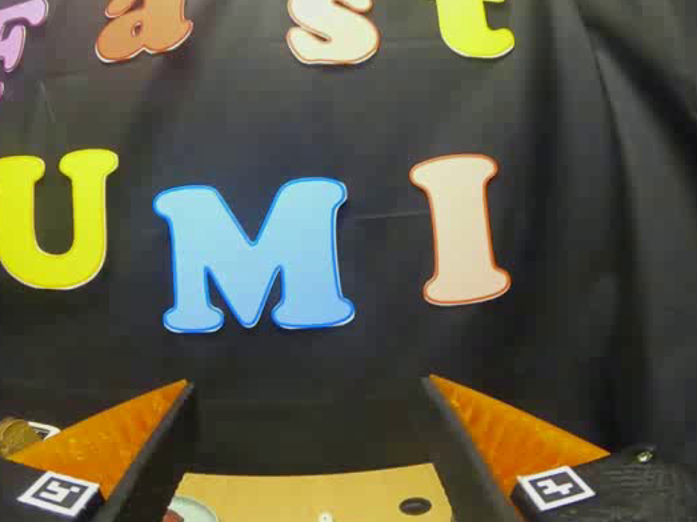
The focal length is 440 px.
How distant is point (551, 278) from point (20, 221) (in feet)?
3.41

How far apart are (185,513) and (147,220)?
0.60 meters

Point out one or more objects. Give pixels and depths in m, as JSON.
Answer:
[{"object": "desk", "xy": [381, 504], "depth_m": 0.615}]

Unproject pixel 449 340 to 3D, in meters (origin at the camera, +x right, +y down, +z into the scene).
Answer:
(0.183, 0.165, 0.749)

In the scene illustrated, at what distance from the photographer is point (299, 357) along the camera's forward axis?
0.73m

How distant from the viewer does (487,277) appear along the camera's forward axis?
746 mm

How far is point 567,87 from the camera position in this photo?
744 millimetres

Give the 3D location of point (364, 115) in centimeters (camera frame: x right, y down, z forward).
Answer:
(3.4, -30.1, 74.4)

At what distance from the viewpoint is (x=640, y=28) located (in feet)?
2.04

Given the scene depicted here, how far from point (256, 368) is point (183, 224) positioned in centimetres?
31.7

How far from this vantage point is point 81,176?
2.259 ft

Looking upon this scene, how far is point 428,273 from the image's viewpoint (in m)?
0.74

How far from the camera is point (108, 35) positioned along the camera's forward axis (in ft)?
2.26

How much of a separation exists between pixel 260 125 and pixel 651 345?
0.87m

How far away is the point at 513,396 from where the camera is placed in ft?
2.48
